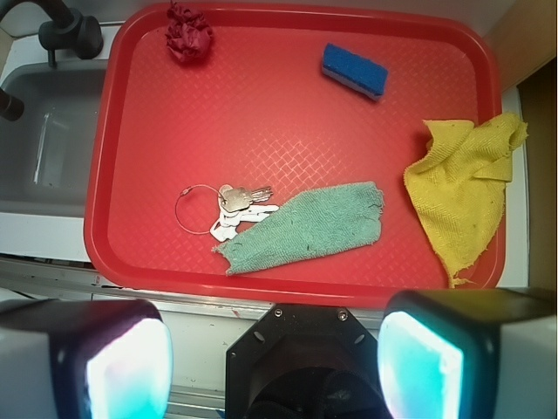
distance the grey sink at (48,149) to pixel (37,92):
0.074 meters
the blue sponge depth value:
0.284 meters
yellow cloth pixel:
(466,191)
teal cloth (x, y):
(309,227)
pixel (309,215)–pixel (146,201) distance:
0.164 meters
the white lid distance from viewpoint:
Not in this picture
